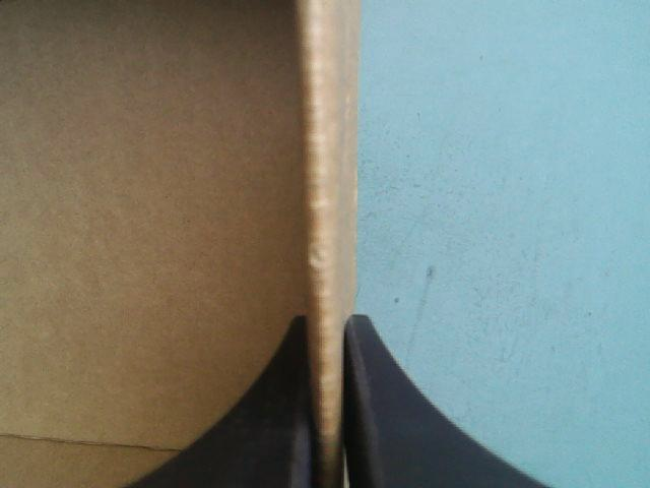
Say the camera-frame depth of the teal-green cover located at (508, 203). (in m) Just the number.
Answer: 0.434
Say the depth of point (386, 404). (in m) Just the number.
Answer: 0.081
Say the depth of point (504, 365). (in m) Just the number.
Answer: 0.396
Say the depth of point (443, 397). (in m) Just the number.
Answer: 0.389
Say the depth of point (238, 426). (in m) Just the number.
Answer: 0.074
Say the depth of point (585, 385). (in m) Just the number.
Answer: 0.394
